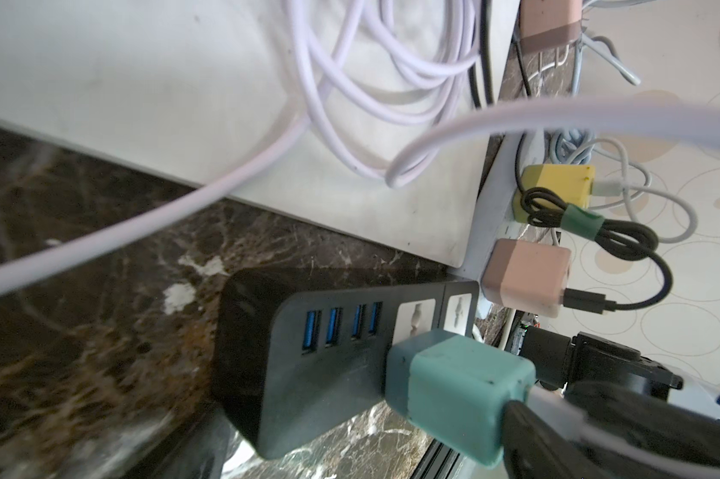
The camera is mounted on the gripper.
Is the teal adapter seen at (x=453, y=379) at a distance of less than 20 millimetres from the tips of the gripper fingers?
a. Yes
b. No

b.

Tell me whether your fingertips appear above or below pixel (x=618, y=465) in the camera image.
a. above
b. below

a.

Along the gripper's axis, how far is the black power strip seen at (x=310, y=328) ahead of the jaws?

0.8 centimetres.

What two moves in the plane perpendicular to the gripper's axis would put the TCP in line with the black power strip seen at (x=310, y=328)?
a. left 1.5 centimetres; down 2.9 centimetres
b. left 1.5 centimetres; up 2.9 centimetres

b.

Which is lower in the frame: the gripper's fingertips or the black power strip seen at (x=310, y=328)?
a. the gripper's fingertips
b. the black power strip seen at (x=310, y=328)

a.

